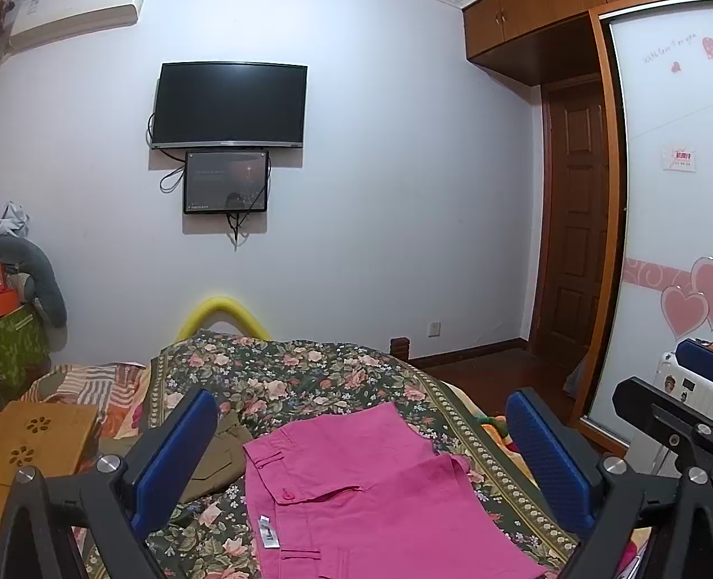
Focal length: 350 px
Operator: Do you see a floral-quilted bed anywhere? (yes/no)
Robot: yes
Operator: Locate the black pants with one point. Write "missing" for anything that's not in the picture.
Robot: missing
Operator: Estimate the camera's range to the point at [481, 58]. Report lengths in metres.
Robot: 1.72
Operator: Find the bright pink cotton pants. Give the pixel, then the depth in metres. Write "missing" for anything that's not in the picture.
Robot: [359, 504], 0.42 meters
